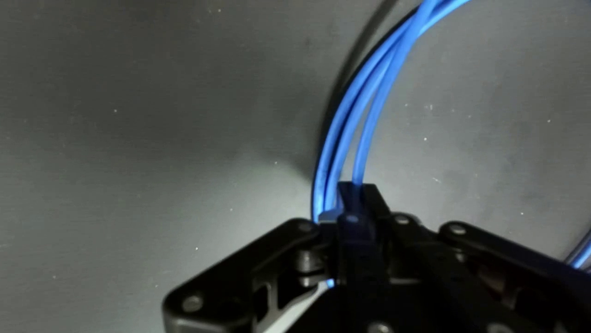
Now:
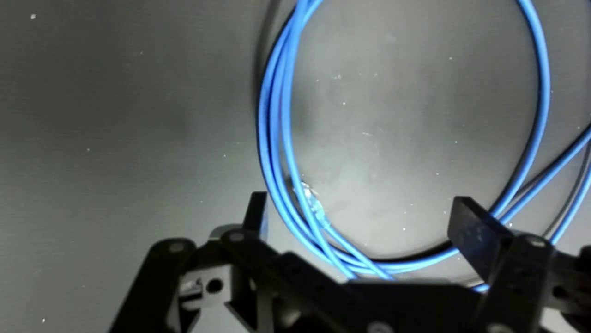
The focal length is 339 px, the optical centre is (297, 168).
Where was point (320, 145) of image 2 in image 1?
[384, 179]
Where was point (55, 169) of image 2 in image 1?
[65, 124]
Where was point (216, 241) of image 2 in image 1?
on the gripper
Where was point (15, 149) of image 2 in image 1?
[20, 84]
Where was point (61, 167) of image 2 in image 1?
[73, 124]
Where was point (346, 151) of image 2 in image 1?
[409, 193]
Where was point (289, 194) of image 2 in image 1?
hidden
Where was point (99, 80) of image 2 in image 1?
[156, 29]
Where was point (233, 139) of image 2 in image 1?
[291, 146]
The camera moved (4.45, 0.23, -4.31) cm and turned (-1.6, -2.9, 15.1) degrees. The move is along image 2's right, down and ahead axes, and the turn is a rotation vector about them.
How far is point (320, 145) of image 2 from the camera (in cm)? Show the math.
Same point in image 1: (384, 179)
Lens distortion: small
With the camera's turn undone = (384, 179) rotated by (1.6, 2.9, -15.1) degrees = (401, 144)
Disparity in x = 401 - 320 = 81 px
Pixels from centre = 401 - 297 = 104 px
Depth = (focal length × move right - pixels from centre × move ahead) / disparity = (339 × 4.45 - 104 × (-4.31)) / 81 = (1508.55 - (-448.24)) / 81 = 1956.79 / 81 = 24.2 cm
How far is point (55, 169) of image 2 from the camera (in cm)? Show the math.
Same point in image 1: (65, 124)
Lens distortion: small
With the camera's turn undone = (65, 124) rotated by (1.6, 2.9, -15.1) degrees = (84, 174)
Disparity in x = 84 - 55 = 29 px
Pixels from centre = 84 - 297 = -213 px
Depth = (focal length × move right - pixels from centre × move ahead) / disparity = (339 × 4.45 - (-213) × (-4.31)) / 29 = (1508.55 - 918.03) / 29 = 590.52 / 29 = 20.4 cm
